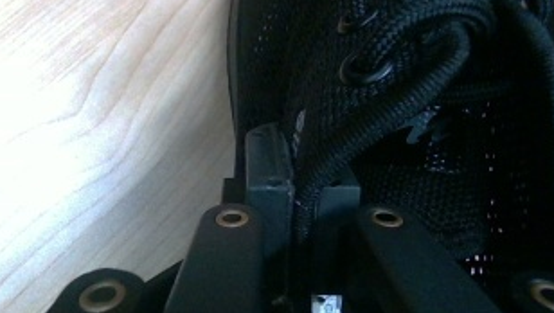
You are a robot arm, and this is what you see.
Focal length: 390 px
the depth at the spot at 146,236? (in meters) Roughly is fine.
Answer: 0.16
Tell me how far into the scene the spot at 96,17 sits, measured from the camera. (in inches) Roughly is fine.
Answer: 7
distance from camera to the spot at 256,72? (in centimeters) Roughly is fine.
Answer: 13
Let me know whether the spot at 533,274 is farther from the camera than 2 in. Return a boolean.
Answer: true
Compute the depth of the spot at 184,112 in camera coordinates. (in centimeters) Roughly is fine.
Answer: 17
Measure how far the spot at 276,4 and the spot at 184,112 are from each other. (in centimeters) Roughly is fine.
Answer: 6
